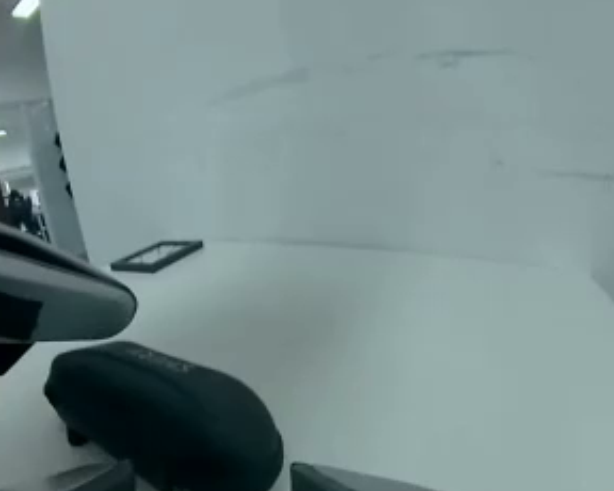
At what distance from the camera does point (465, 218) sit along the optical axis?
0.477 metres

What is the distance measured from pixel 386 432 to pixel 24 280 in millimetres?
209

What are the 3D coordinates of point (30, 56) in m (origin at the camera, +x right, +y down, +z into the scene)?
(-2.812, -2.304, 2.577)

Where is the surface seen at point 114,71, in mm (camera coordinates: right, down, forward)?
(-416, -429, 640)

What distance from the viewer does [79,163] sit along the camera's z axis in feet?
2.499

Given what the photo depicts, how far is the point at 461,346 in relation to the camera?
271mm

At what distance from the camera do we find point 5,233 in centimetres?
11.7

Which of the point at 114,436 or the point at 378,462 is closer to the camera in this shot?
the point at 114,436

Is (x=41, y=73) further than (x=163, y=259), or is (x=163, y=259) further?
(x=41, y=73)

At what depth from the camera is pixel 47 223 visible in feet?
10.567

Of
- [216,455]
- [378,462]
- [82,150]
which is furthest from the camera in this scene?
[82,150]

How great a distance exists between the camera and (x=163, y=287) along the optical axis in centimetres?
41.7

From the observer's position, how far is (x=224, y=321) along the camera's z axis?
12.58 inches

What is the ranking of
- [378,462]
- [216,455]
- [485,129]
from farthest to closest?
[485,129] > [378,462] > [216,455]

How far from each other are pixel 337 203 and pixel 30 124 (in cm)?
426.9

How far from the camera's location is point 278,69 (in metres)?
0.523

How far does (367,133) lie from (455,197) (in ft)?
0.508

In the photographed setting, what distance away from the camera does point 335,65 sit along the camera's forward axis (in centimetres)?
49.1

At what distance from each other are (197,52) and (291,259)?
42.9 centimetres

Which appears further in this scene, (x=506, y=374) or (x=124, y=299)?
(x=506, y=374)

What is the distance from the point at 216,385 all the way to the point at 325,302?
226 millimetres

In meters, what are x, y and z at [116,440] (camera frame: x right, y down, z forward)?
(-0.091, 0.096, 0.121)

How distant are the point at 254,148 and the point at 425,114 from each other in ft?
0.917
